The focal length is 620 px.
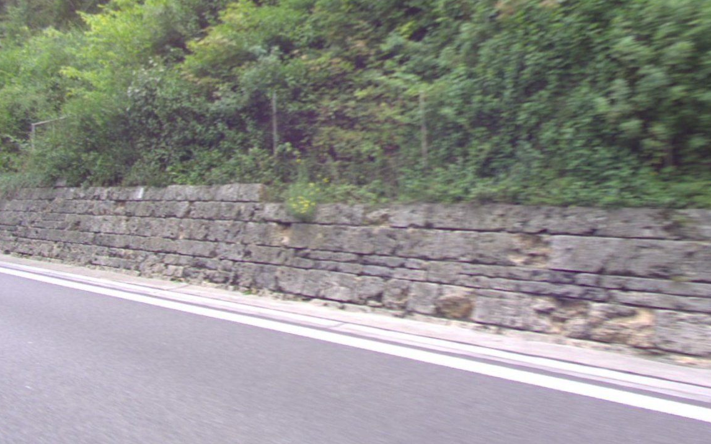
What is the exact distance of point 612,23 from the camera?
21.8 ft

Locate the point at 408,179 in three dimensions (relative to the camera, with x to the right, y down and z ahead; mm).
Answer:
(732, -572, 8508)

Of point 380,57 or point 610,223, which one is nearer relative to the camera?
point 610,223

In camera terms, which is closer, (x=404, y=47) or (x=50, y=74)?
(x=404, y=47)

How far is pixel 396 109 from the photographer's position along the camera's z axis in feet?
27.7

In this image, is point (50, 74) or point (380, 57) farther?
point (50, 74)

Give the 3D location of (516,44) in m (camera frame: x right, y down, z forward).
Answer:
(1.97, -2.11, 7.42)

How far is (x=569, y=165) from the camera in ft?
22.7

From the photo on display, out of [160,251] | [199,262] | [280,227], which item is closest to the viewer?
[280,227]

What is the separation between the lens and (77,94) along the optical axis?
56.6ft

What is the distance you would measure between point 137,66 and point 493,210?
11.1 metres

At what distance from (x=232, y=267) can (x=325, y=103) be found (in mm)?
2973

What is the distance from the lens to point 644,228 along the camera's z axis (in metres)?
5.95

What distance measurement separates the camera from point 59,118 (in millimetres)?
15095

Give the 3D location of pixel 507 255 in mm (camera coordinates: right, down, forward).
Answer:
(1681, 352, 6832)

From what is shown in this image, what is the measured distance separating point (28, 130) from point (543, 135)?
16.5m

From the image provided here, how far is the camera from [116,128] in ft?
43.9

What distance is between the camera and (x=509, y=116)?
7.51 metres

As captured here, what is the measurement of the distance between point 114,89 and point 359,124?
7.07 metres

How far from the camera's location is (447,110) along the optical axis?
8.04 meters

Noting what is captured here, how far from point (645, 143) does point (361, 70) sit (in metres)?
4.71

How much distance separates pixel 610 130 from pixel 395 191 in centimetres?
300

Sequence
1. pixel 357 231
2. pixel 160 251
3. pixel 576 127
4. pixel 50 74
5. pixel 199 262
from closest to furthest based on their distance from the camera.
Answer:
pixel 576 127 → pixel 357 231 → pixel 199 262 → pixel 160 251 → pixel 50 74
